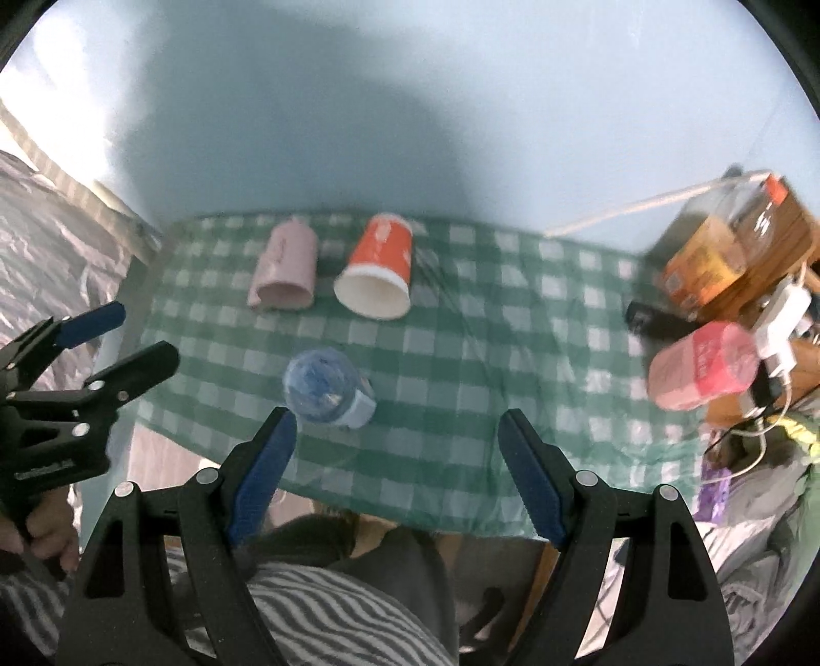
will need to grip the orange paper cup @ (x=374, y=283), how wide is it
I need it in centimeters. 7.1
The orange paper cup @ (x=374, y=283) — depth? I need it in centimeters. 34.8
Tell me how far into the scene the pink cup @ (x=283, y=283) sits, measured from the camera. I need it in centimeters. 35.2
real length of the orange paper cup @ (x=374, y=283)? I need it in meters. 0.129
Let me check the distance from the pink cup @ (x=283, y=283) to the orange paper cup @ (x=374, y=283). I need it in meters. 0.109
